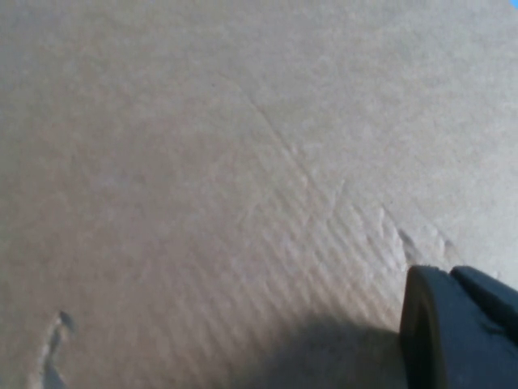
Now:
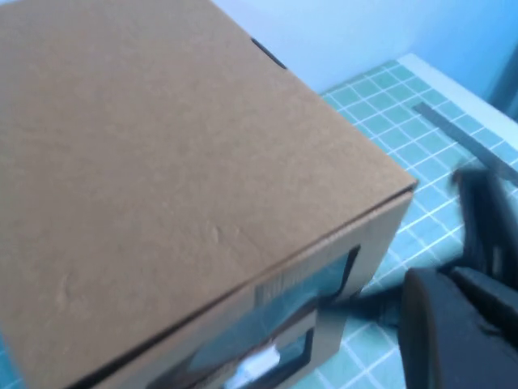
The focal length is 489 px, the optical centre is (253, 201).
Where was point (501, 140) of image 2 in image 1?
out of view
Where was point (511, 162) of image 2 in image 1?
out of view
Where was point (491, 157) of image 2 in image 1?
out of view
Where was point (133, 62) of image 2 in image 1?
out of view
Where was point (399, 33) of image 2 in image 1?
out of view
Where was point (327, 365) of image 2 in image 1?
out of view
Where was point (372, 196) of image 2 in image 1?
out of view
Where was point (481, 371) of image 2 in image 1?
on the gripper
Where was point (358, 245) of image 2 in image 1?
out of view
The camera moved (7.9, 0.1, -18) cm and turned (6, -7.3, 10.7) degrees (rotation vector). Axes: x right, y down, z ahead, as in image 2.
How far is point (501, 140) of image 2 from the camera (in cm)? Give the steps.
Same point in image 1: out of view, so can't triangulate
Depth by eye ≈ 78.2 cm
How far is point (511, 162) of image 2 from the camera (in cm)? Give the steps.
Same point in image 1: out of view, so can't triangulate
Depth by eye ≈ 75.0 cm
